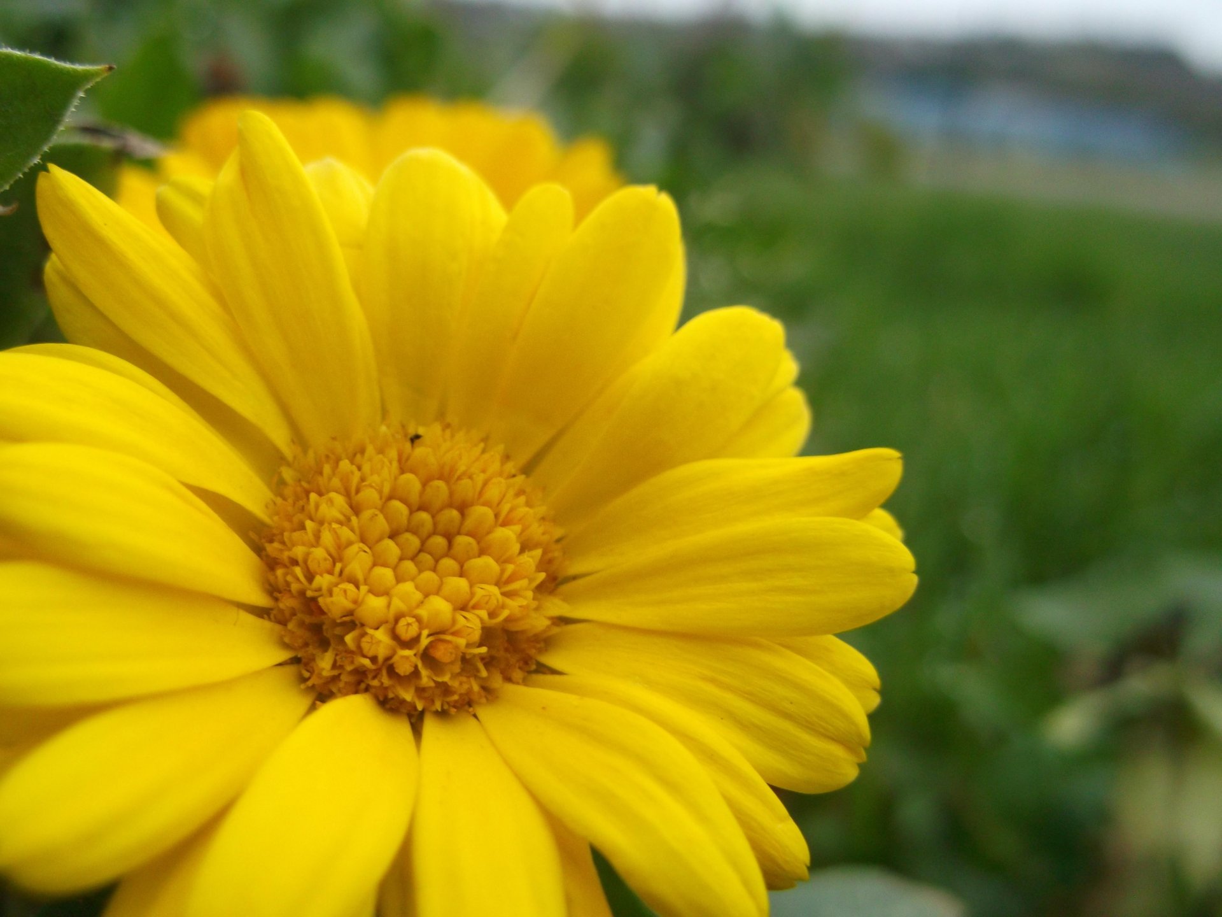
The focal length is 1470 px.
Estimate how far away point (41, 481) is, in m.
0.075
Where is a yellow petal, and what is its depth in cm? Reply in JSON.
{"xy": [754, 580], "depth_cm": 8.7}
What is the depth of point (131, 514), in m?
0.077
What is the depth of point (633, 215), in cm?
9.3
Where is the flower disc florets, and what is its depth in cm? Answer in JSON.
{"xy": [412, 568], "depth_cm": 9.4}
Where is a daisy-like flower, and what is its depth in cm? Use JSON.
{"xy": [382, 143], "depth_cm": 13.8}
